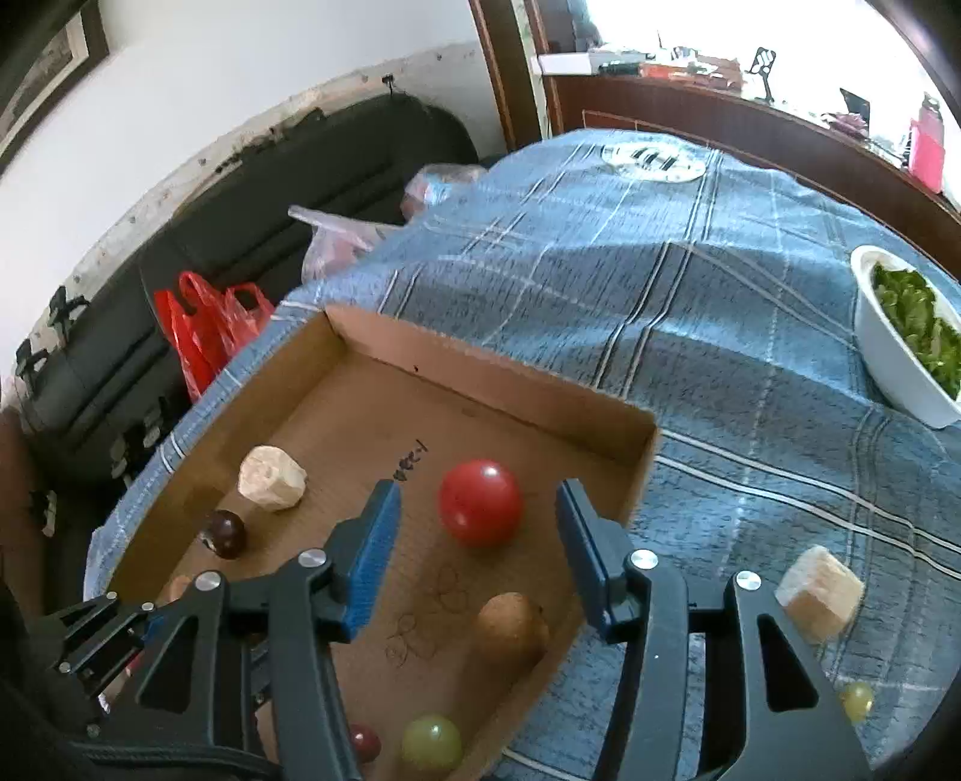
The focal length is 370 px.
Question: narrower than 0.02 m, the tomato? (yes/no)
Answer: no

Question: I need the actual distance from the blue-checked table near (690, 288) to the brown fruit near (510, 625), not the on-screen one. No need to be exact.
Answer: 0.20 m

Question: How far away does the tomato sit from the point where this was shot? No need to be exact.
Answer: 0.12 m

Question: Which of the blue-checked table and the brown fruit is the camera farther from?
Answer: the blue-checked table

